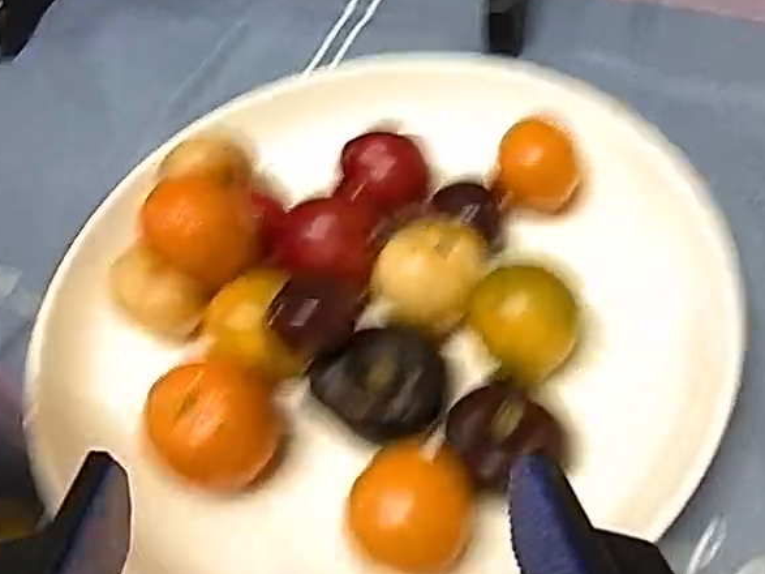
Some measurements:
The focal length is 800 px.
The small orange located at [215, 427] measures 4.5 cm across.
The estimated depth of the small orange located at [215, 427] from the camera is 24.6 cm.
